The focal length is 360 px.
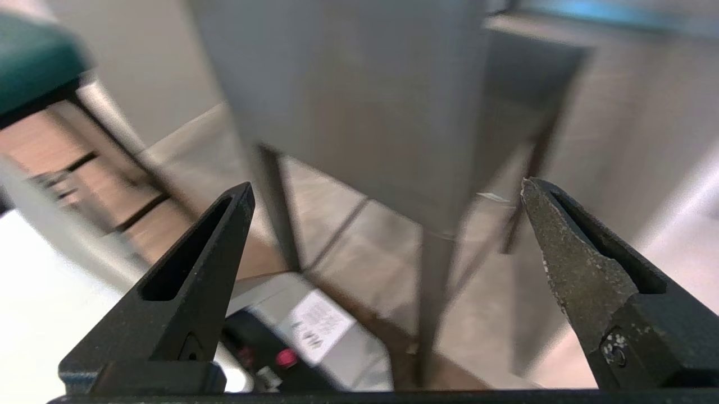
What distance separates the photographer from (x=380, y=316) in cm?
89.8

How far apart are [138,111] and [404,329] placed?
1245 mm

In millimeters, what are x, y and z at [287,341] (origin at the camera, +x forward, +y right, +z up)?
(628, -130, -244)

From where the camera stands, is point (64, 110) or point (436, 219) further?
point (64, 110)

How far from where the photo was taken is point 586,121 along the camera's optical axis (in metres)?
1.30

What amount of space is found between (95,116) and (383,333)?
0.81 metres

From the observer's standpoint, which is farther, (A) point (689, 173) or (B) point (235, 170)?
(B) point (235, 170)

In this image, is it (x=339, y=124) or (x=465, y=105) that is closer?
(x=465, y=105)

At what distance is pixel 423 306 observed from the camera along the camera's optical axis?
1.706 ft

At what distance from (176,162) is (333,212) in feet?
2.25

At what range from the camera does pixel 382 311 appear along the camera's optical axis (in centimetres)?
90.4

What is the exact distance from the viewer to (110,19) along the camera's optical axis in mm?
1166

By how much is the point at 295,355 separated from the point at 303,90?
0.45m

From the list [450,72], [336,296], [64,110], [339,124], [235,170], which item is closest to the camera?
[450,72]

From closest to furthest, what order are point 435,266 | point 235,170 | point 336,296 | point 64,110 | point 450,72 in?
1. point 450,72
2. point 435,266
3. point 64,110
4. point 336,296
5. point 235,170

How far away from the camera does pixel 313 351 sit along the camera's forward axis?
61.2cm

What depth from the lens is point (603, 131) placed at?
4.132 ft

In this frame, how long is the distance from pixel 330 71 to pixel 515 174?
960 millimetres

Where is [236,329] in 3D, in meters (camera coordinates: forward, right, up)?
(0.655, -0.228, -0.231)

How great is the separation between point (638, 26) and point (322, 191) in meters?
1.71

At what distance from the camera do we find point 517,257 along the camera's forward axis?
3.159 feet

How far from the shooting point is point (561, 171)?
1156 mm

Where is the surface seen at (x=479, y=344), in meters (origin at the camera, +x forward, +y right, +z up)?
(0.829, 0.269, -0.327)
